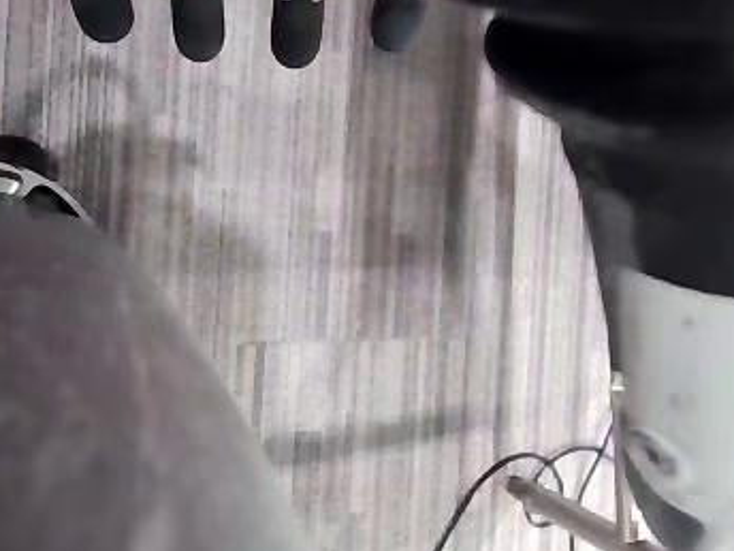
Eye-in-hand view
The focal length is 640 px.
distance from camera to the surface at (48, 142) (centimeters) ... 55.7
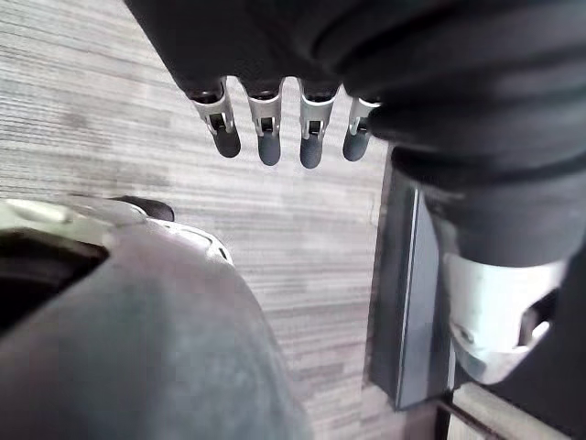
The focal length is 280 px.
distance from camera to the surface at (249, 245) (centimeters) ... 65.4
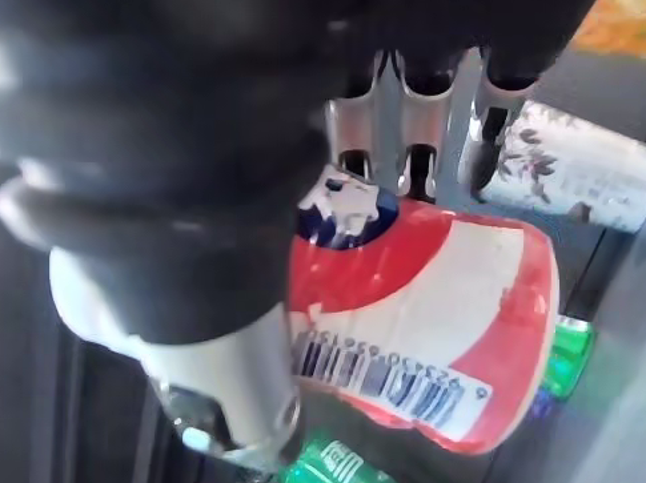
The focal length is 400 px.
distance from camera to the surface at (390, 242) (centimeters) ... 9.6
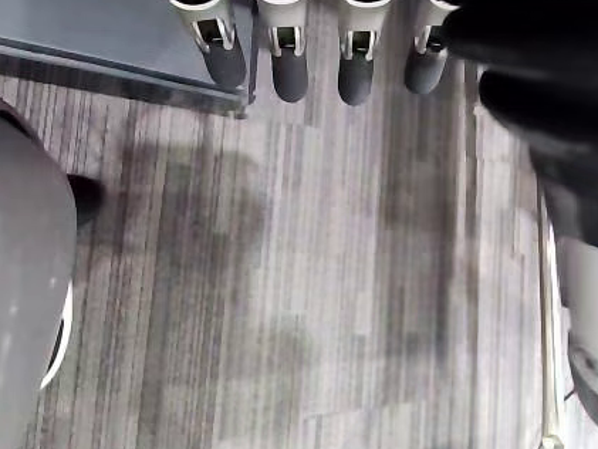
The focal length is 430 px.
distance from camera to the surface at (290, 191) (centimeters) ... 70.0
